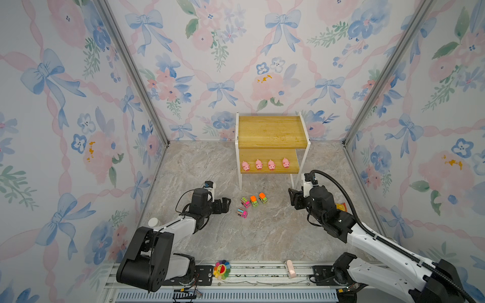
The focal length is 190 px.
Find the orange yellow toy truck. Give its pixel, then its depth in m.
(262, 197), 0.946 m
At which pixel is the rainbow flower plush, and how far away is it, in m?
(222, 269), 0.762 m
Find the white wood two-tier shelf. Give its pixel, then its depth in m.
(264, 144), 0.762 m
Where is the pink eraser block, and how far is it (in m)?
(292, 274), 0.741 m
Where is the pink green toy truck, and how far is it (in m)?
(245, 202), 0.930 m
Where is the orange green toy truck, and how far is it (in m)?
(253, 200), 0.936 m
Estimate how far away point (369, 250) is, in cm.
51.1
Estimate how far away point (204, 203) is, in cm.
73.9
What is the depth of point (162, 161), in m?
1.188
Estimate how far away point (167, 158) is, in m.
1.155
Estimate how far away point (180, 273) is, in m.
0.615
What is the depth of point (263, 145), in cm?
75.6
